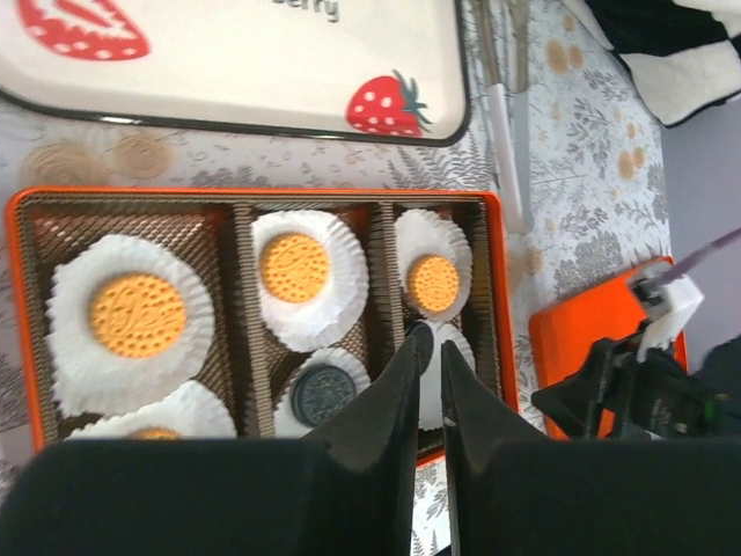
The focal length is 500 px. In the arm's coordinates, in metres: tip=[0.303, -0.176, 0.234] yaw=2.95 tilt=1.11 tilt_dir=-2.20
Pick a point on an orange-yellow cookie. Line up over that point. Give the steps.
Orange-yellow cookie: at (138, 319)
Going straight down, the gripper lands at: (212, 331)
Offset right in the image ≈ -0.040 m
Offset up in the image ≈ 0.007 m
Image right, in the arm's axes = (cos(yaw), sin(yaw)) = (cos(2.95), sin(2.95)) = (-0.982, 0.190)
Image up, in the arm's axes = (-sin(yaw), cos(yaw)) = (-0.190, -0.982)
Move = offset right × image right + offset up × image up = -0.040 × (-0.982, 0.190) + 0.007 × (-0.190, -0.982) = (0.038, -0.014) m
Target = tip + move = (0.303, -0.176) + (0.038, -0.014) = (0.341, -0.190) m
Length of the move = √(0.038² + (-0.014)²) = 0.040 m
Already lined up (within 0.02 m)? 0.040 ≥ 0.02, so no
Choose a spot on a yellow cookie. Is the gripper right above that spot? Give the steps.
Yellow cookie: at (434, 280)
Going straight down, the gripper lands at: (212, 331)
Offset right in the image ≈ 0.176 m
Offset up in the image ≈ 0.041 m
Image right, in the arm's axes = (cos(yaw), sin(yaw)) = (cos(2.95), sin(2.95)) = (-0.982, 0.190)
Image up, in the arm's axes = (-sin(yaw), cos(yaw)) = (-0.190, -0.982)
Move = offset right × image right + offset up × image up = 0.176 × (-0.982, 0.190) + 0.041 × (-0.190, -0.982) = (-0.181, -0.007) m
Target = tip + move = (0.303, -0.176) + (-0.181, -0.007) = (0.122, -0.183) m
Length of the move = √((-0.181)² + (-0.007)²) = 0.181 m
Lined up (within 0.02 m)? 0.181 ≥ 0.02, so no
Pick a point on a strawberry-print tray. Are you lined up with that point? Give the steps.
Strawberry-print tray: at (325, 68)
Going straight down, the gripper lands at: (212, 331)
Offset right in the image ≈ 0.076 m
Offset up in the image ≈ 0.197 m
Image right, in the arm's axes = (cos(yaw), sin(yaw)) = (cos(2.95), sin(2.95)) = (-0.982, 0.190)
Image up, in the arm's axes = (-sin(yaw), cos(yaw)) = (-0.190, -0.982)
Move = offset right × image right + offset up × image up = 0.076 × (-0.982, 0.190) + 0.197 × (-0.190, -0.982) = (-0.112, -0.179) m
Target = tip + move = (0.303, -0.176) + (-0.112, -0.179) = (0.191, -0.355) m
Length of the move = √((-0.112)² + (-0.179)²) = 0.211 m
Lined up (within 0.02 m)? 0.211 ≥ 0.02, so no
